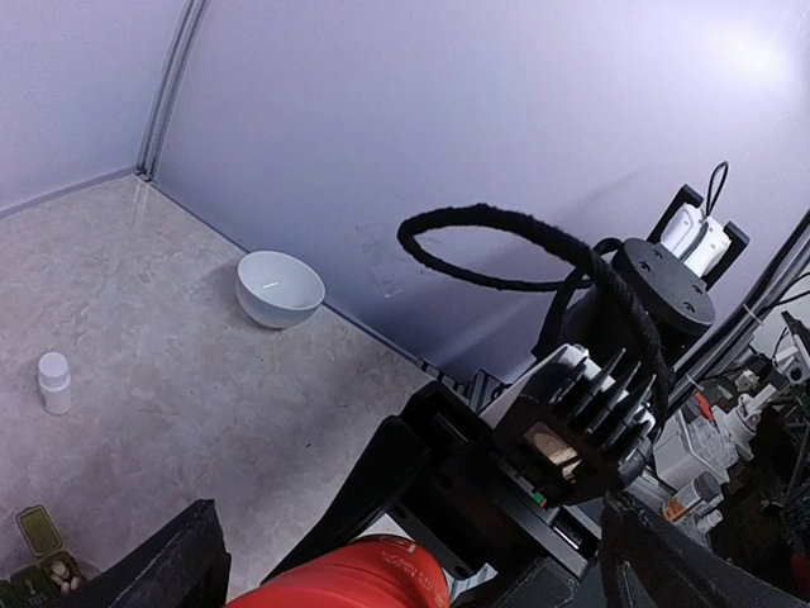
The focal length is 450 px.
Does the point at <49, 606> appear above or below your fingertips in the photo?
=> below
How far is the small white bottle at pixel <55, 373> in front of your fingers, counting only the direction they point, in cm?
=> 18.7 centimetres
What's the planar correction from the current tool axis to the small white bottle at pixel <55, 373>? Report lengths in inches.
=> 12.1 inches to the left, 4.0 inches down
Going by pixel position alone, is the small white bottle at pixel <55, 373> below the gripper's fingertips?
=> no
